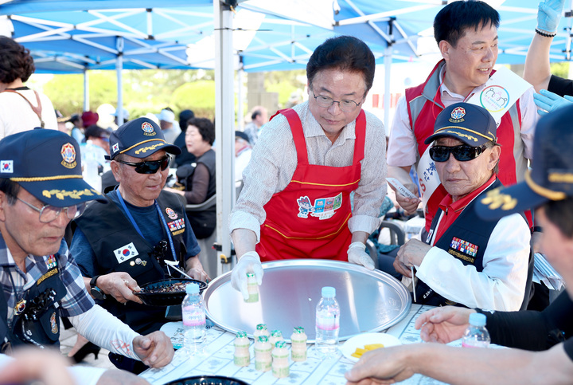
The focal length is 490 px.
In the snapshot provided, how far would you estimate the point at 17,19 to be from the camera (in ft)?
23.3

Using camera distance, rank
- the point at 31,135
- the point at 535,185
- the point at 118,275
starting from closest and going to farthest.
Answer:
1. the point at 535,185
2. the point at 31,135
3. the point at 118,275

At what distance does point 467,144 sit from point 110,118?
10001 mm

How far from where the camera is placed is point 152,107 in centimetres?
2434

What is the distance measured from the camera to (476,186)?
2.18 meters

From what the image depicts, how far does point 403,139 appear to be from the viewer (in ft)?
9.69

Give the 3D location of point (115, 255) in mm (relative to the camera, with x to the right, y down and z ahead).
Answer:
(-843, 311, 2418)

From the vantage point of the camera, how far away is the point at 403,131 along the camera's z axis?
9.62ft

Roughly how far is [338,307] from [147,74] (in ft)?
116

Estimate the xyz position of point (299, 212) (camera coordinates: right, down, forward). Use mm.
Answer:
(67, 101, 2486)

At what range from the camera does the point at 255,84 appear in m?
23.0

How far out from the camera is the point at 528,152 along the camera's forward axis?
271cm

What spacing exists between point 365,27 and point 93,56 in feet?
23.8

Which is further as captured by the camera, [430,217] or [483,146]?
[430,217]

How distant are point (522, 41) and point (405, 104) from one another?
662 cm

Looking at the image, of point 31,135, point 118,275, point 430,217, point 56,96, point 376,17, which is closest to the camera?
point 31,135

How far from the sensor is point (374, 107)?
34.8ft

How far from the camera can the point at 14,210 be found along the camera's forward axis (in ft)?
5.11

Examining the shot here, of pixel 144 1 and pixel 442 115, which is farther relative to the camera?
pixel 144 1

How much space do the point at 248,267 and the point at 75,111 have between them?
2574 centimetres

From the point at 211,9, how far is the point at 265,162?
617 cm

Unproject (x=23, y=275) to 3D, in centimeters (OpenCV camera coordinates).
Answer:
(-89, 28, 165)

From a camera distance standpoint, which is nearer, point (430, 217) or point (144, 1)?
point (430, 217)
